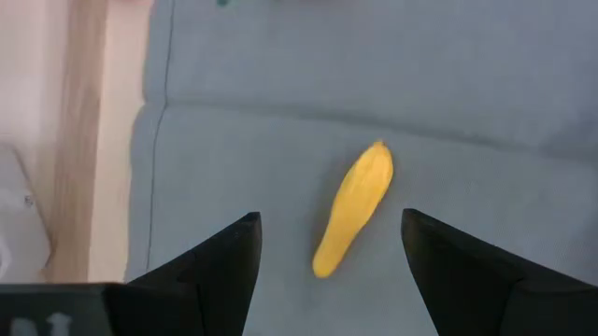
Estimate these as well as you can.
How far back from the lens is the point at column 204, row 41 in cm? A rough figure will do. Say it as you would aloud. Fifteen centimetres
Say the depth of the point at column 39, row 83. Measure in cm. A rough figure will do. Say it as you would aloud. Seventeen centimetres
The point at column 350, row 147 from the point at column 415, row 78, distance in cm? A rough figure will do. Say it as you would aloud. Four centimetres
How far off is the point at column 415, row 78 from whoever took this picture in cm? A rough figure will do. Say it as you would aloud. Thirteen centimetres
